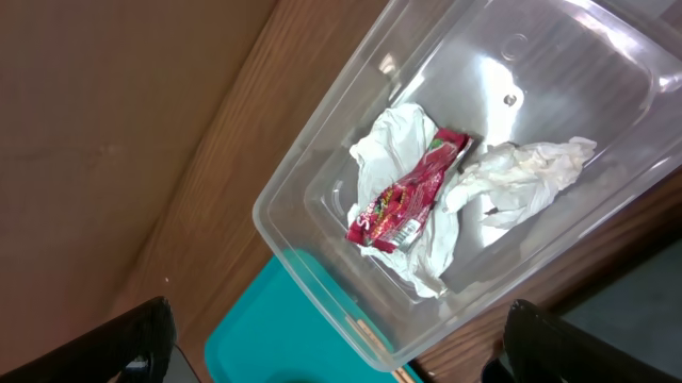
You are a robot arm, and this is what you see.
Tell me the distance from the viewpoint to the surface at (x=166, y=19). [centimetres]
34 centimetres

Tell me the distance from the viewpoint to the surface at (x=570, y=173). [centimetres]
26 centimetres

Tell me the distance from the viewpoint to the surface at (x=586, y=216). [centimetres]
27 centimetres

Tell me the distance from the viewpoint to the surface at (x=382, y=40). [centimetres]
25 centimetres

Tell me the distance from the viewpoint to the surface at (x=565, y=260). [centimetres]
29 centimetres

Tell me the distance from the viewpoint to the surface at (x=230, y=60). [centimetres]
43 centimetres

